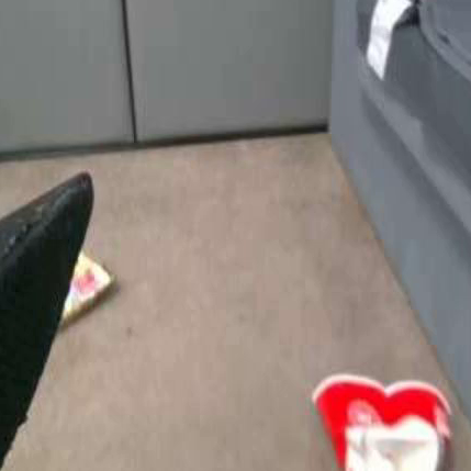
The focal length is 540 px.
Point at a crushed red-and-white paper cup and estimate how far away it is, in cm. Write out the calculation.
Position in the image: (390, 432)
Edges: (333, 446), (444, 446)
Apparent size = 444 − 333 = 111 px
Actual size ≈ 12.2 cm
Depth = focal length × actual size / apparent size = 540 × 12.2 / 111 = 59.4 cm
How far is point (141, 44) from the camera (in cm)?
111.7
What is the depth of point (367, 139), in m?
0.873
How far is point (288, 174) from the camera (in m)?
1.109
